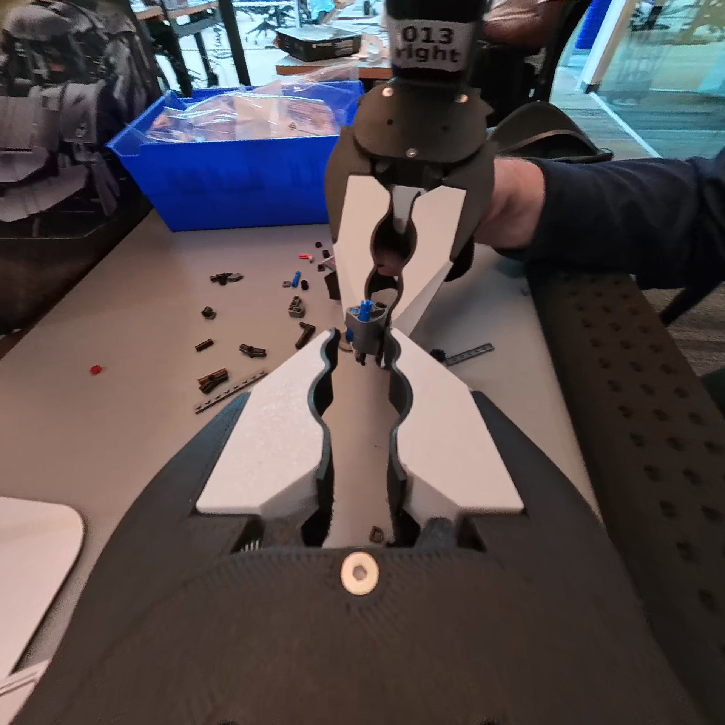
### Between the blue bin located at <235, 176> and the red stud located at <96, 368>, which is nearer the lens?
red stud

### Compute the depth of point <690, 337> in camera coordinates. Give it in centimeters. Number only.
124.0

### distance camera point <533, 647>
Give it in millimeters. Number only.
42

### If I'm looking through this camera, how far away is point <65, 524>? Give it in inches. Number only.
7.7

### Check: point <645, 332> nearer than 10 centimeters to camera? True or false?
False.

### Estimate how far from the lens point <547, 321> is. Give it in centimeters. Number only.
28.8

